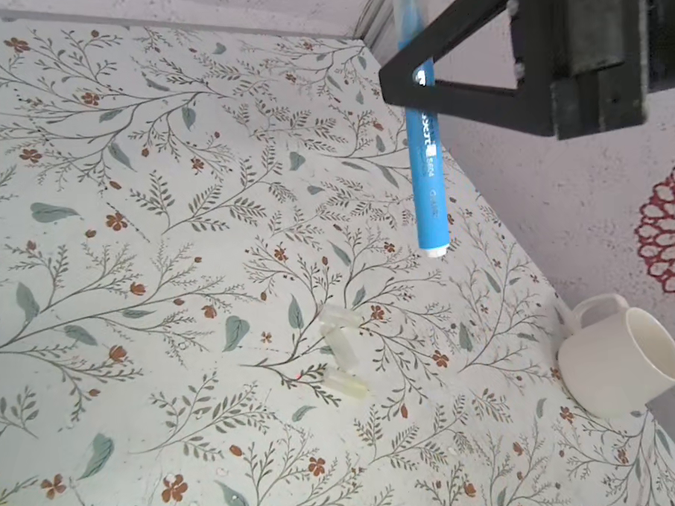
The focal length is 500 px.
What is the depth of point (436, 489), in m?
0.397
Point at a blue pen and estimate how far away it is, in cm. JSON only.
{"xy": [426, 171], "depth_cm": 22.7}
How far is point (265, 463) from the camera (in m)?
0.343
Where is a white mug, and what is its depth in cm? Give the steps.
Position in the image: (621, 364)
Edges: (577, 304), (648, 402)
Apparent span = sqrt((648 - 577)**2 + (402 - 304)**2) = 121 px
Real span ~ 12.8 cm
Depth = focal length * real span / apparent span = 500 * 12.8 / 121 = 52.9 cm
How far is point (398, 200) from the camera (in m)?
0.569
